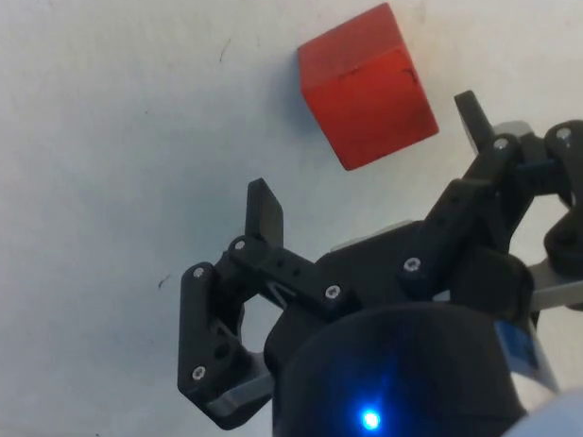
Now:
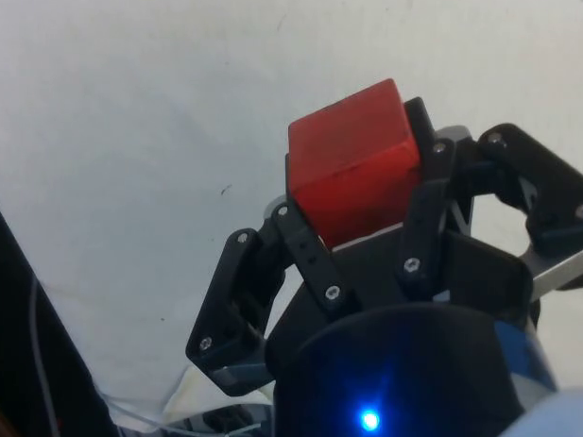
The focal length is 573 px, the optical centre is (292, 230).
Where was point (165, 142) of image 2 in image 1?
[69, 225]
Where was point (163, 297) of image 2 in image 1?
[95, 411]
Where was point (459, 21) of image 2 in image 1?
[497, 39]
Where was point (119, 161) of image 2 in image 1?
[5, 252]
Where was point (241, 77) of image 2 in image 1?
[171, 132]
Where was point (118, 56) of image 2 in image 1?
out of view
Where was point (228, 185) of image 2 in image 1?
[167, 274]
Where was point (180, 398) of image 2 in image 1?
out of view
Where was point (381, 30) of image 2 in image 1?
hidden
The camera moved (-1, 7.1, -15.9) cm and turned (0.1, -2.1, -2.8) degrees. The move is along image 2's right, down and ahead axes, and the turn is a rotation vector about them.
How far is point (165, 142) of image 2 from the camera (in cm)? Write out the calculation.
Match in image 1: (69, 225)
Lens distortion: small
Corrected for the turn = (69, 225) rotated by (-0.1, 2.1, 2.8) degrees = (93, 216)
Parallax in y = 216 - 142 = 74 px
Pixels from centre = 216 - 230 = -14 px
Depth = (focal length · move down - pixels from centre · move ahead) / parallax = (573 · 7.1 - (-14) · (-15.9)) / 74 = (4068.3 - 222.6) / 74 = 3845.7 / 74 = 52.0 cm
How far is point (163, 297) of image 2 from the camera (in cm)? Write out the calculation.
Match in image 1: (95, 411)
Lens distortion: small
Corrected for the turn = (95, 411) rotated by (-0.1, 2.1, 2.8) degrees = (110, 401)
Parallax in y = 401 - 297 = 104 px
Pixels from centre = 401 - 230 = 171 px
Depth = (focal length · move down - pixels from centre · move ahead) / parallax = (573 · 7.1 - 171 · (-15.9)) / 104 = (4068.3 - (-2718.9)) / 104 = 6787.2 / 104 = 65.3 cm
